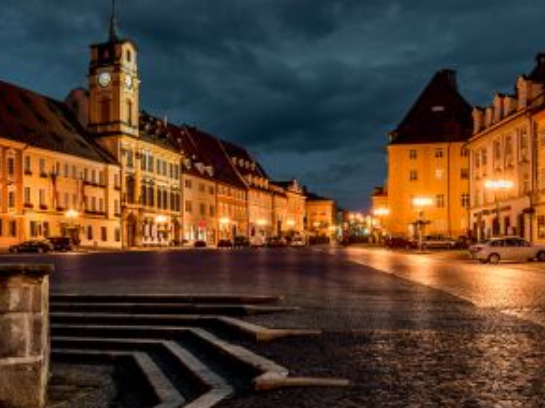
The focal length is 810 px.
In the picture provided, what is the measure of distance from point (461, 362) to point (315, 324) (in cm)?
358

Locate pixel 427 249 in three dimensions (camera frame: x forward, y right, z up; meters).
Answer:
(64.86, 11.93, -3.56)

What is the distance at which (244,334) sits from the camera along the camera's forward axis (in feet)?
37.7

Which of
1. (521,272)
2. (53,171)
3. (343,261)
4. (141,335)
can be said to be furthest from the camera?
(53,171)

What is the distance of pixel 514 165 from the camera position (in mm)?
58507

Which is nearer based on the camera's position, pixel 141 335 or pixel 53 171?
pixel 141 335

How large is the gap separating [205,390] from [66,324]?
564cm

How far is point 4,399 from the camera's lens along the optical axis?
8261 mm

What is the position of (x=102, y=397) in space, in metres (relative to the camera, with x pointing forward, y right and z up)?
(9.23, -1.96, -2.24)

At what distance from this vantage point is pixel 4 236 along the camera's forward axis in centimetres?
6633

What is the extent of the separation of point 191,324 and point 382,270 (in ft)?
60.4

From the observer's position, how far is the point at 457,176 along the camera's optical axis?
8227 centimetres

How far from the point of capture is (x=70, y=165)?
77.7m

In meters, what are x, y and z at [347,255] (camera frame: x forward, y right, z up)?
(54.00, 4.81, -3.36)

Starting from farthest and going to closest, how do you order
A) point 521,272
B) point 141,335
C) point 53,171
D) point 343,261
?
point 53,171 > point 343,261 > point 521,272 > point 141,335

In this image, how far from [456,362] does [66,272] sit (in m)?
19.8

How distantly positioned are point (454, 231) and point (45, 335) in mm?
76420

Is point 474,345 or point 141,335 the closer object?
point 474,345

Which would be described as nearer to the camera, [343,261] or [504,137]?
[343,261]

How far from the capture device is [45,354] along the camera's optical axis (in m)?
8.70

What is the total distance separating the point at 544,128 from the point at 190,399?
4853cm

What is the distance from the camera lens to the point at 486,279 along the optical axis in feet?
84.3

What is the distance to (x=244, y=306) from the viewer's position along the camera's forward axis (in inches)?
565
